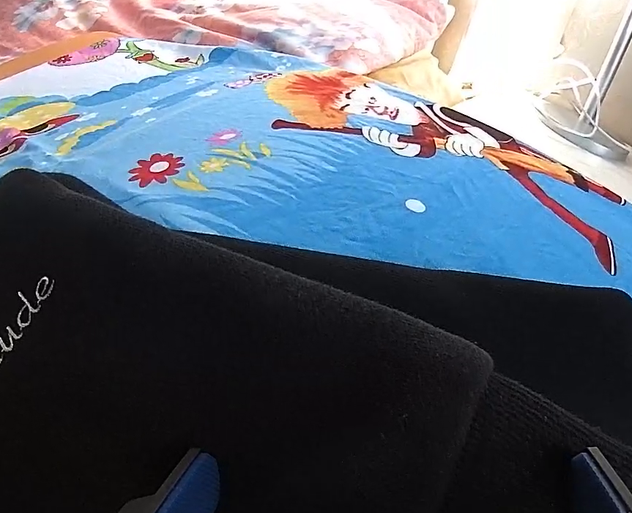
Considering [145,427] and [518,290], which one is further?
[518,290]

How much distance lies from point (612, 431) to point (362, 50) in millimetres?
480

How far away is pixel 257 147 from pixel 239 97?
0.308 ft

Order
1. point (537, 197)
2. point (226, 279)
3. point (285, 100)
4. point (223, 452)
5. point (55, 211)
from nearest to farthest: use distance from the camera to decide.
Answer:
point (223, 452) < point (226, 279) < point (55, 211) < point (537, 197) < point (285, 100)

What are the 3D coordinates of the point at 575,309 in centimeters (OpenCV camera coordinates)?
(10.2, 1.9, 15.7)

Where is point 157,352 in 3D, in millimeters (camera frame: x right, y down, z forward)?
(-41, 23, 109)

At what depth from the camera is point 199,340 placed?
109 mm

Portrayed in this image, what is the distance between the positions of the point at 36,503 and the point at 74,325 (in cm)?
5.1

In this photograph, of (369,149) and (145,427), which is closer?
(145,427)

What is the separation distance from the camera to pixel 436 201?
0.260 metres

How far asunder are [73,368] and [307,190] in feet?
0.548

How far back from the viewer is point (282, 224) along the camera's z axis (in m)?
0.225

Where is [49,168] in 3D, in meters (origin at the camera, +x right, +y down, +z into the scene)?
(-0.176, -0.064, 0.257)

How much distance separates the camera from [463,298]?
0.526 ft

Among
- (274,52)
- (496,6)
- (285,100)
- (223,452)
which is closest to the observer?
(223,452)

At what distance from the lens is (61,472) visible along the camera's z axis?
95 millimetres

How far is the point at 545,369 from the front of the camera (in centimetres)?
14.2

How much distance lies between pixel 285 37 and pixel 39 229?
430 millimetres

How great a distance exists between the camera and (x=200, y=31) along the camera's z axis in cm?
51.4

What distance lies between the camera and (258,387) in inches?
3.95

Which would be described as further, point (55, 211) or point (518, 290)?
point (518, 290)

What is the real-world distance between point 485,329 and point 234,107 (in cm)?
26.5

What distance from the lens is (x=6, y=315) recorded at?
121mm
